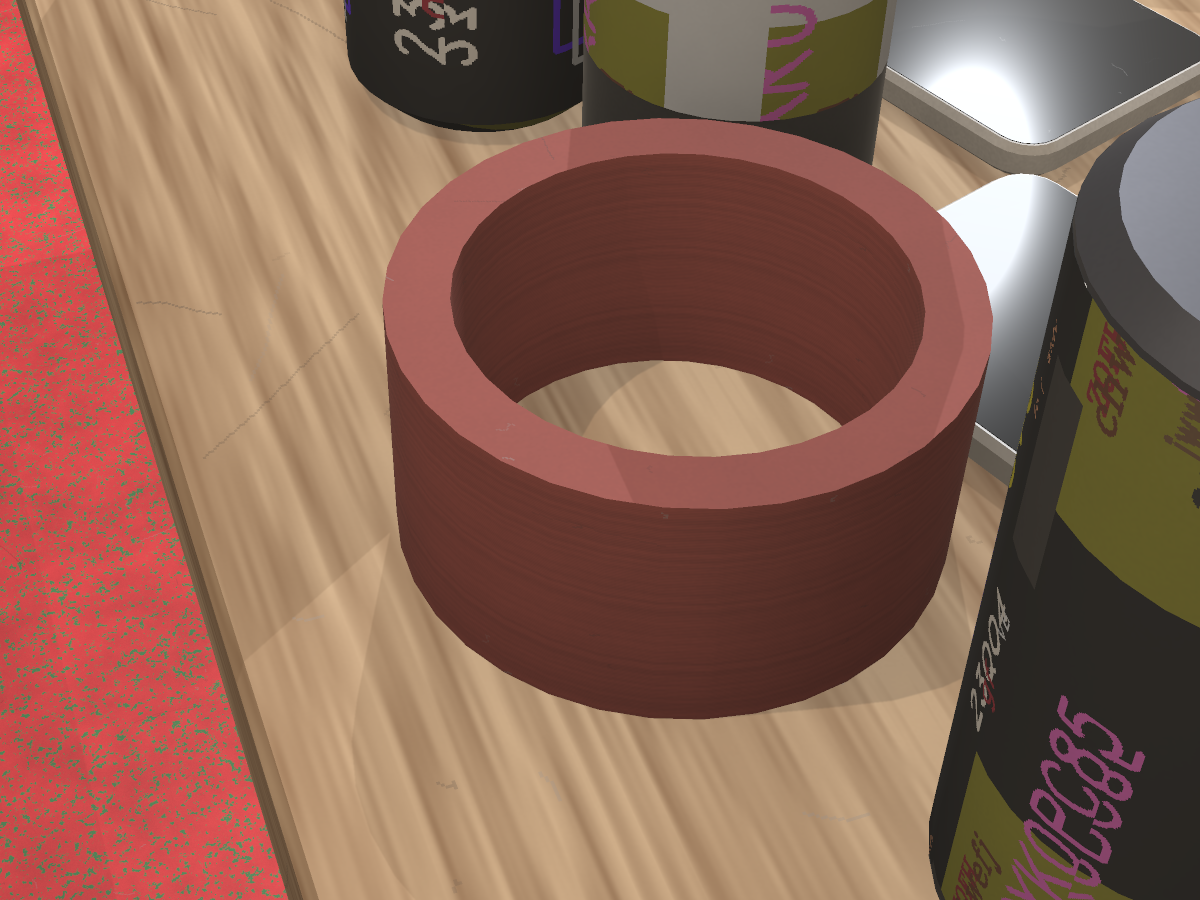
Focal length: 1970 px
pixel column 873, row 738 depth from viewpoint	312 mm.
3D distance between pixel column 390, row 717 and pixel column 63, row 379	1384 mm.
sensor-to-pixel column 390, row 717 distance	312 mm.
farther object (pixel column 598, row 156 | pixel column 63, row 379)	Pixel column 63, row 379.
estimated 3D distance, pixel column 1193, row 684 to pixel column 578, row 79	241 mm.
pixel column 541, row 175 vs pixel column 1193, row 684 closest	Pixel column 1193, row 684.
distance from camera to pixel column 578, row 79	423 mm.
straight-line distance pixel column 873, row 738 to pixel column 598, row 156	110 mm.
